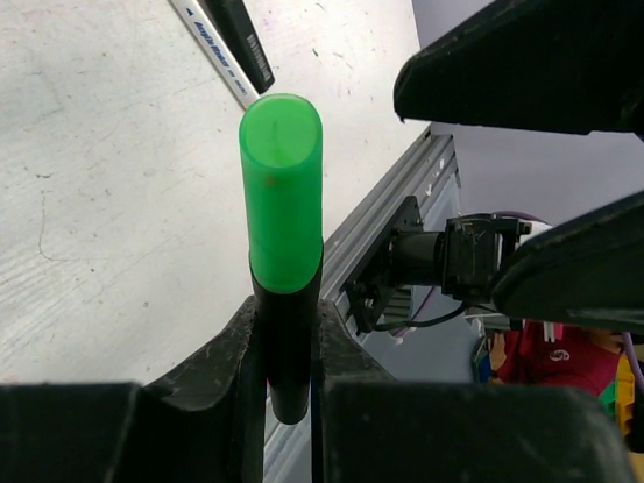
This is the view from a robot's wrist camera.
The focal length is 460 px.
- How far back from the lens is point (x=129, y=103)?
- The camera is 25.1cm from point (x=129, y=103).
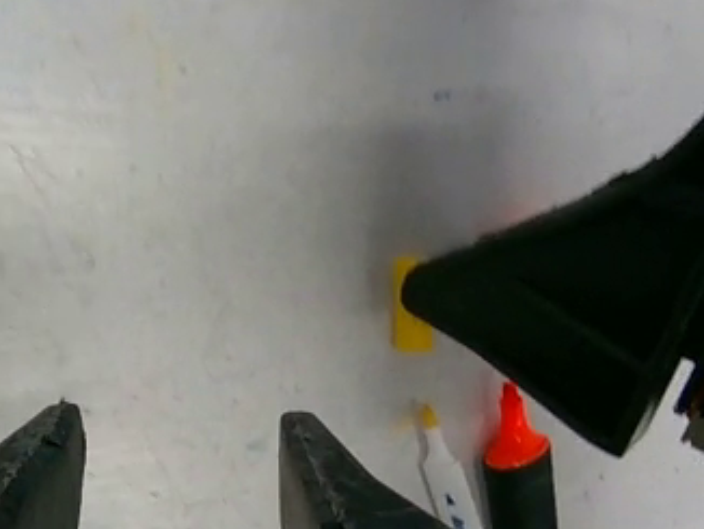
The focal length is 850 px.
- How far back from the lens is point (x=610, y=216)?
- The camera is 21.3cm from point (x=610, y=216).
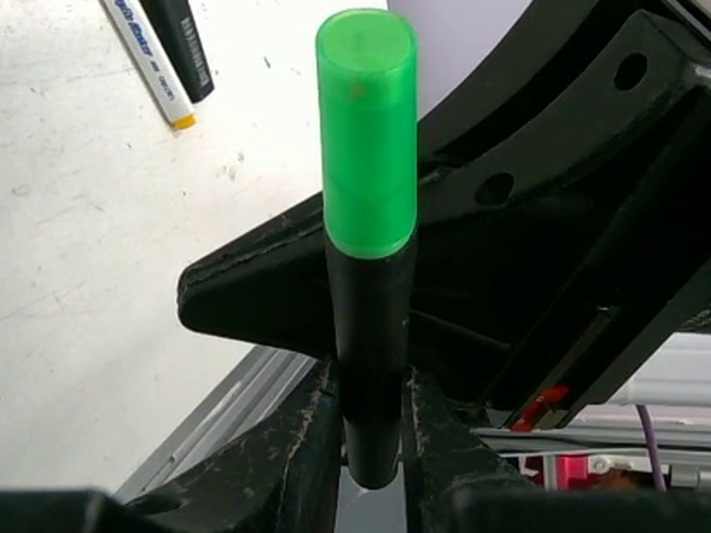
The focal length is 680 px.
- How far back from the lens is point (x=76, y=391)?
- The camera is 27.8cm from point (x=76, y=391).
